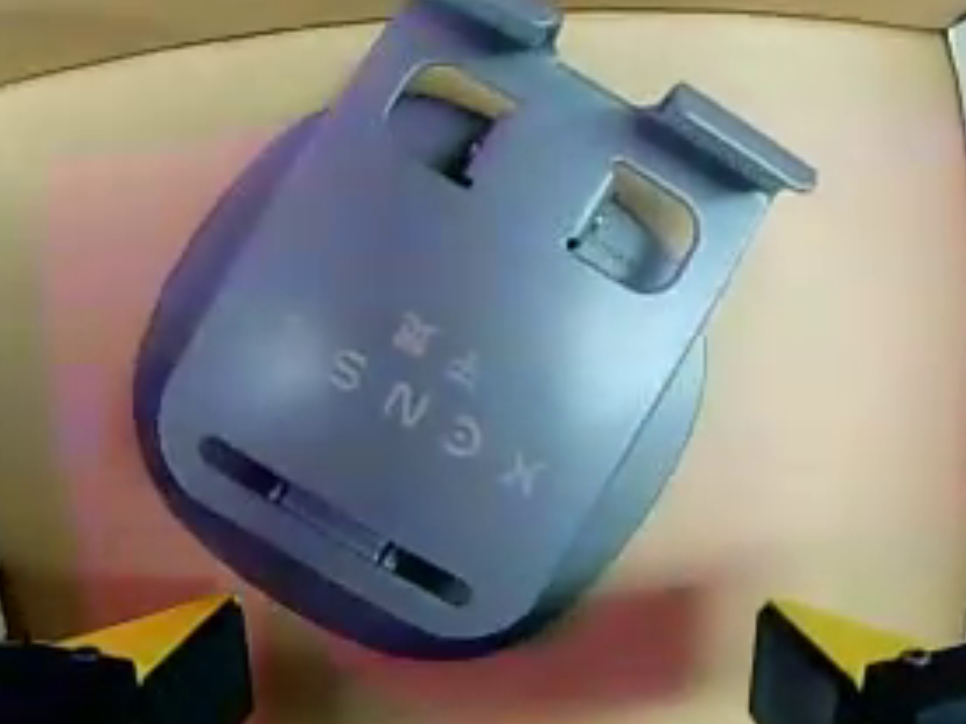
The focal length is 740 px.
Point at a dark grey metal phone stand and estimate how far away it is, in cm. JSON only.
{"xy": [432, 368], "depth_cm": 8.9}
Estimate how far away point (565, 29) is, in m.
0.108
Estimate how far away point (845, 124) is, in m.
0.111
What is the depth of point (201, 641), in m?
0.088
